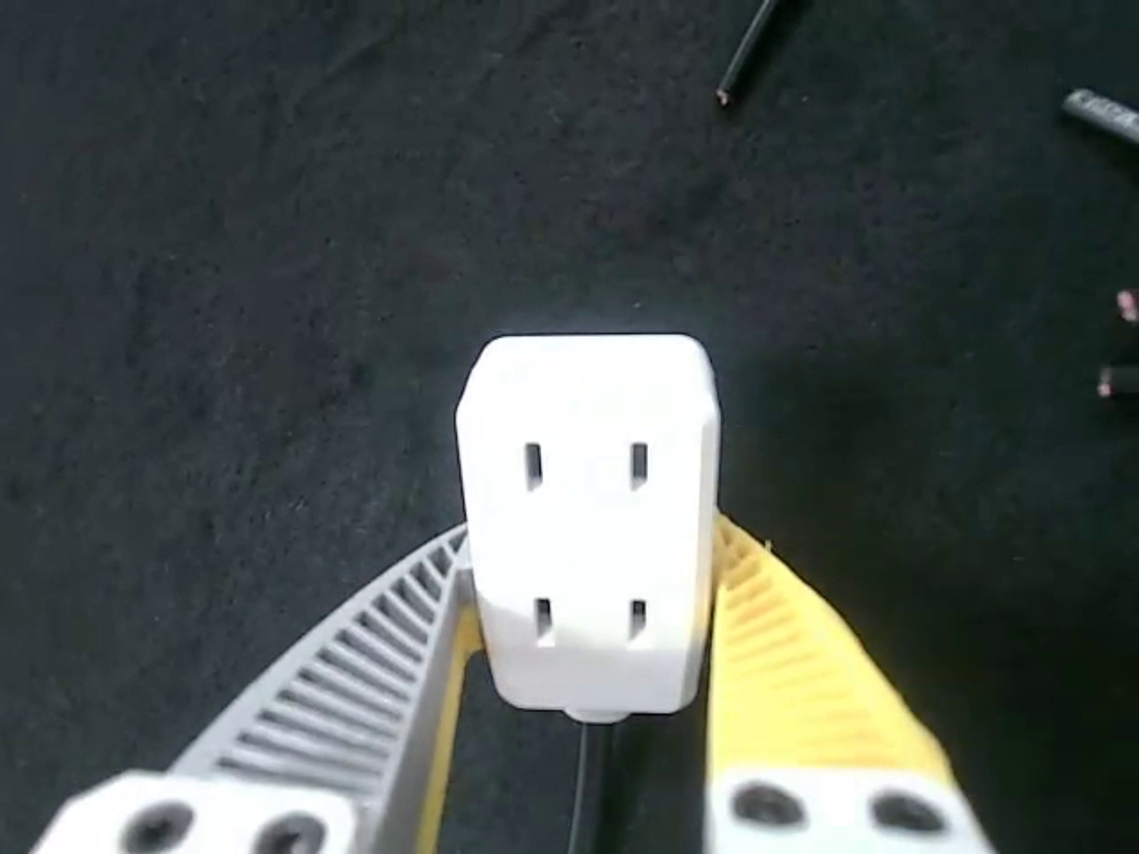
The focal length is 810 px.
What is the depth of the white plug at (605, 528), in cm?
10.0
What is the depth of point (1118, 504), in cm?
11.5
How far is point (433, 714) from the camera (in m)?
0.093
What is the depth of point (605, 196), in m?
0.133
